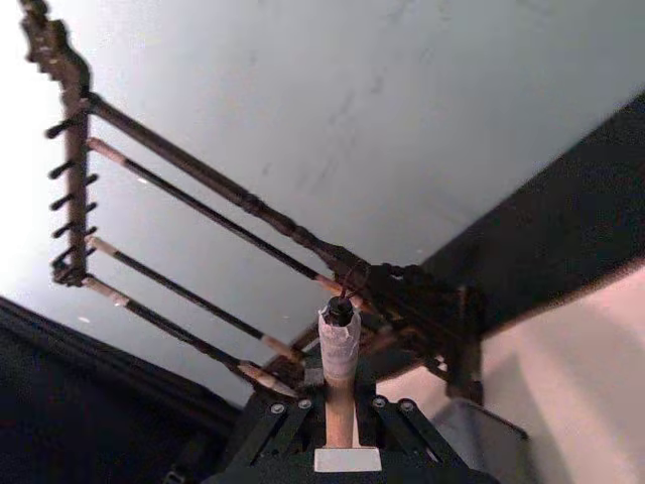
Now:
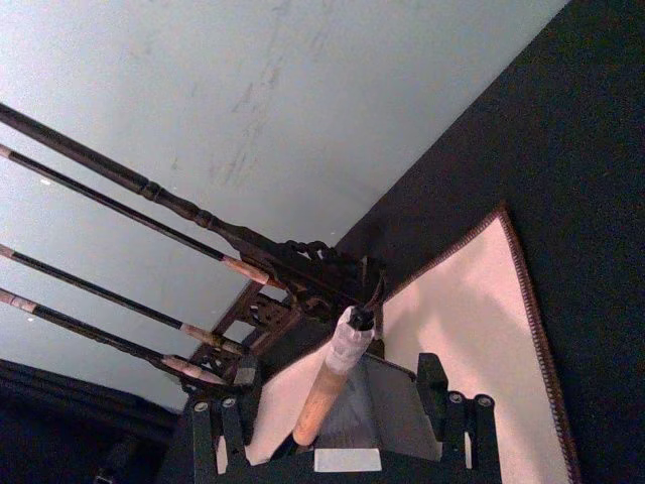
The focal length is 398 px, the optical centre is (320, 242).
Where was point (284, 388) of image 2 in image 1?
hidden
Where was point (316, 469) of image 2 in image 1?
on the gripper
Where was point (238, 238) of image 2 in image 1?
[334, 258]
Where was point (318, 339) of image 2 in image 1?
[398, 366]
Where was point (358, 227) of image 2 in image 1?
[450, 248]
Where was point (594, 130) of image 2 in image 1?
out of view
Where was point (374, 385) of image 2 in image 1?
[483, 445]
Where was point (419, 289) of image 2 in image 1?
[532, 333]
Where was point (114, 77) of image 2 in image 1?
[217, 83]
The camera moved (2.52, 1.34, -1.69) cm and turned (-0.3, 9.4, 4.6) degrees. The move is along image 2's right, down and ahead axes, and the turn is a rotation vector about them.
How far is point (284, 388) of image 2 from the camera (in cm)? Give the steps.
Same point in image 1: hidden, so can't triangulate
Depth by eye ≈ 44.6 cm
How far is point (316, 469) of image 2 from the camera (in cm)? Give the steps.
Same point in image 1: it moves with the camera, so can't triangulate
Depth by eye ≈ 9.4 cm
